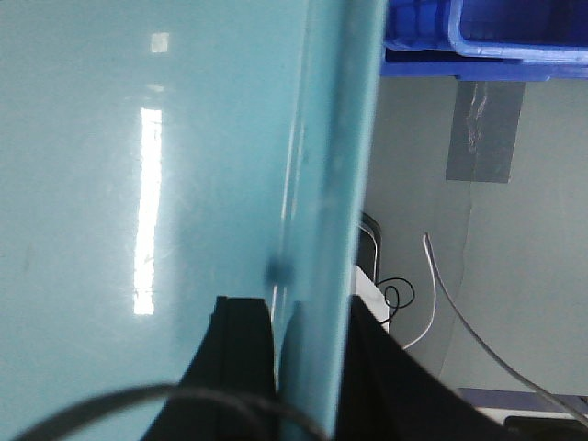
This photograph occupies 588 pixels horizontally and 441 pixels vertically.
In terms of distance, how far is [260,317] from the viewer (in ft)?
0.343

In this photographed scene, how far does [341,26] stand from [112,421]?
16.9 cm

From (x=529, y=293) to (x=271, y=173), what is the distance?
41.62 inches

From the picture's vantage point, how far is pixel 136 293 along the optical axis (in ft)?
0.541

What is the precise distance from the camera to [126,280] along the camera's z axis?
0.164 metres

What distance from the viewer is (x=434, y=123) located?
40.06 inches

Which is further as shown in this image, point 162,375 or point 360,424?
point 162,375

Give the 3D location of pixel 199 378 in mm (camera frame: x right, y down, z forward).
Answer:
(-17, 31, 81)

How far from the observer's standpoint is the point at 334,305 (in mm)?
98

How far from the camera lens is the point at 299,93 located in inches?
6.20

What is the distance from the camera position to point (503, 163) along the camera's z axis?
3.385 feet

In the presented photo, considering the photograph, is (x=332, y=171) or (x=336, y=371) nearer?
(x=336, y=371)

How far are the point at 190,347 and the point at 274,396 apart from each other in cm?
9.2

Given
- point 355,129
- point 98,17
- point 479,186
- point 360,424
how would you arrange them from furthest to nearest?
point 479,186 > point 98,17 > point 355,129 > point 360,424

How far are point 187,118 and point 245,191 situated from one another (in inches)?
1.24

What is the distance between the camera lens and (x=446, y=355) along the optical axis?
4.169 feet

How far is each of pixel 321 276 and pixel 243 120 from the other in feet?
0.225

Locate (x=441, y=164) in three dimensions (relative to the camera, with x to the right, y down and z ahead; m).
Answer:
(0.327, -0.089, 1.011)

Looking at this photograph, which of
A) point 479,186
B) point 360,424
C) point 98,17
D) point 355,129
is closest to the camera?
point 360,424

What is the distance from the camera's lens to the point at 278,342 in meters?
0.135

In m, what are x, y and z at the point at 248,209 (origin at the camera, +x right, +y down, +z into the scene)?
(-0.016, 0.001, 0.161)

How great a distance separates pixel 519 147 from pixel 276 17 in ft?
3.299
